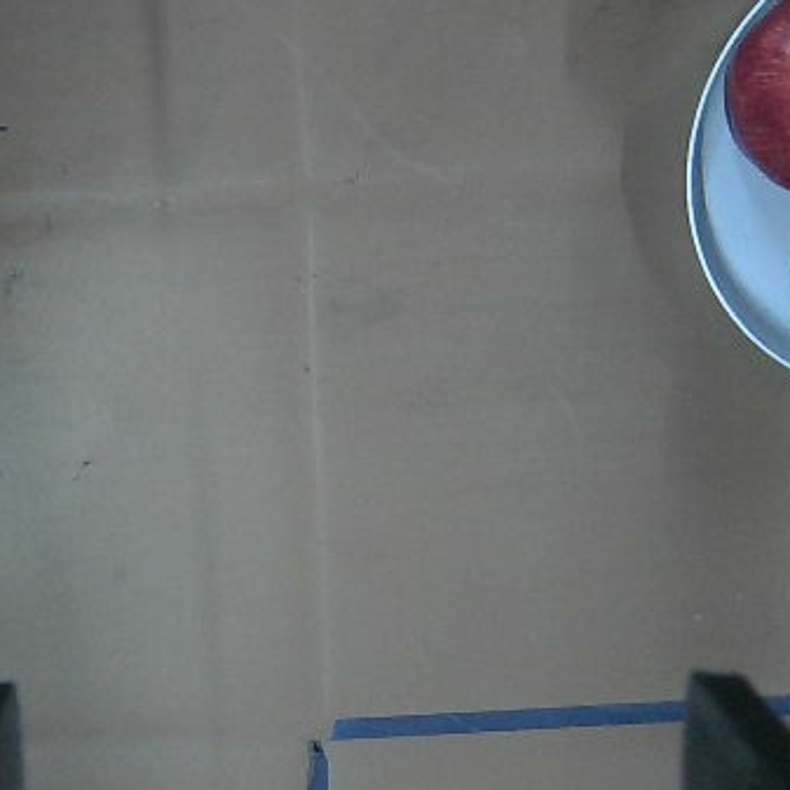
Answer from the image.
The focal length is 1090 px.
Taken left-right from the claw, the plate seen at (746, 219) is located eighteen centimetres right.
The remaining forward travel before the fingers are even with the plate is twenty-eight centimetres.
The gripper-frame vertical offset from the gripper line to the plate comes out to seven centimetres up.
